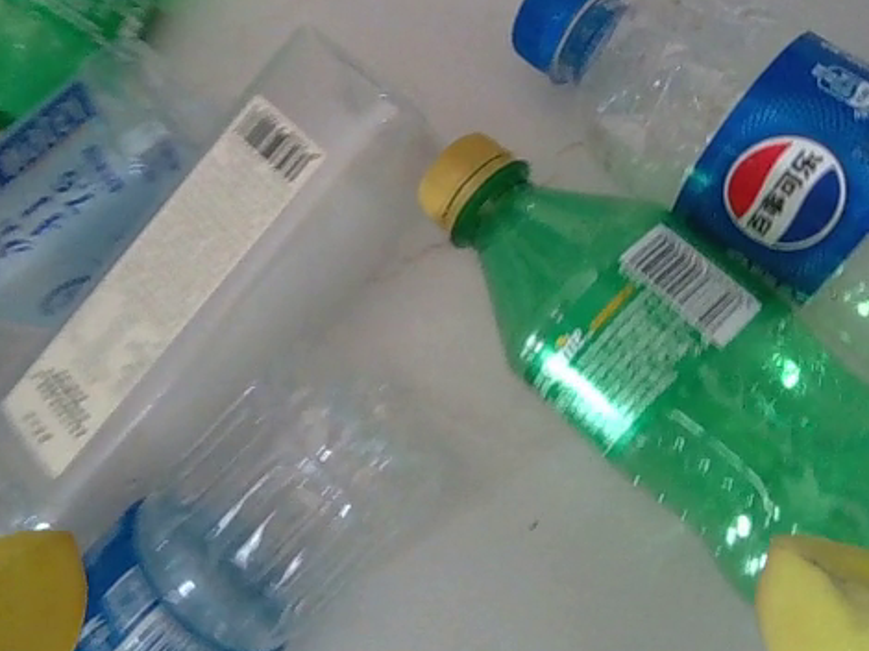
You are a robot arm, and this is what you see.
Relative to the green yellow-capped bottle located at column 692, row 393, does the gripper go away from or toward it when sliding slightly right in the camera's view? toward
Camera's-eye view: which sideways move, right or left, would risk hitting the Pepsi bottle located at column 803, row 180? right
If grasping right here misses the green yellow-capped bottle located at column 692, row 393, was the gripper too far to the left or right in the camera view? left
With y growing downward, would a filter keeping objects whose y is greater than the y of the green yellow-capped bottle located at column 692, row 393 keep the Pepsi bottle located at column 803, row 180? no
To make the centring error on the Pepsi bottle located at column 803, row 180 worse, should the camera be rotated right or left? left
